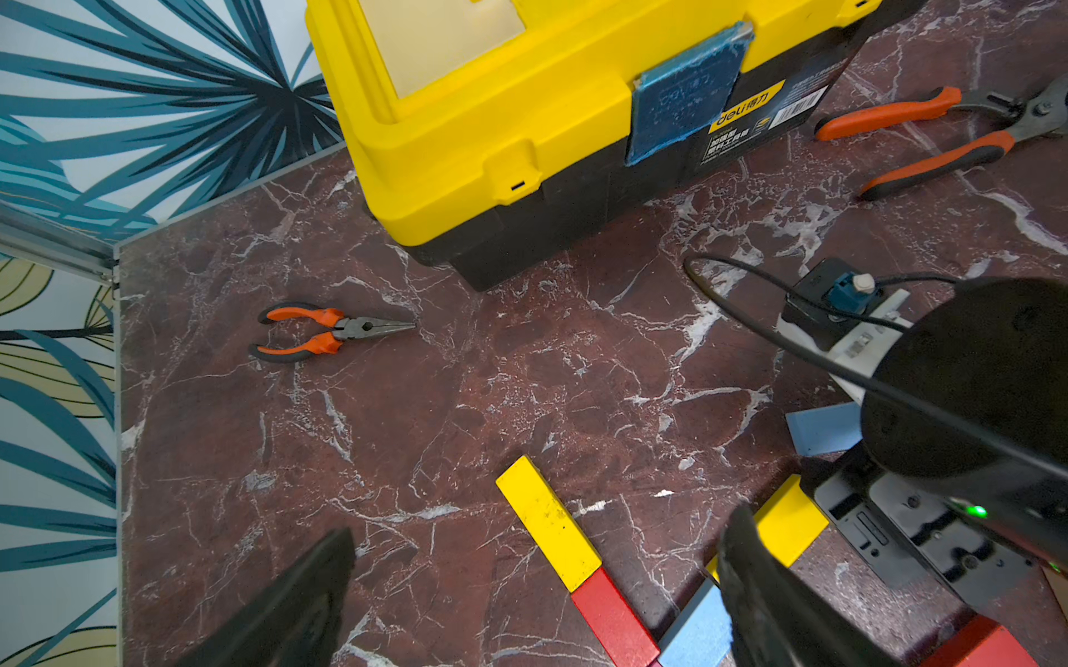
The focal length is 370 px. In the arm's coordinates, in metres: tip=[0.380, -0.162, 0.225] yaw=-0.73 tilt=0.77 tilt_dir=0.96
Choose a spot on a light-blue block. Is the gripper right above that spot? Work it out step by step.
Light-blue block: pixel (695, 645)
Spot straight below the gripper: (563, 481)
Offset right in the picture ≈ 0.084 m
Offset up in the picture ≈ -0.094 m
Picture right, in the arm's axes = (cos(yaw), sin(yaw)) = (cos(-0.73), sin(-0.73)) = (0.745, -0.667)
Picture up, in the arm's axes = (-sin(yaw), cos(yaw)) = (0.667, 0.745)
Move = offset right × picture right + offset up × picture up = 0.084 × (0.745, -0.667) + (-0.094) × (0.667, 0.745) = (0.000, -0.126) m
Target = tip + move = (0.380, -0.162) + (0.000, -0.126) = (0.380, -0.288) m
Length of the move = √(0.000² + (-0.126)²) = 0.126 m
Lined up (within 0.02 m)? 0.126 ≥ 0.02, so no
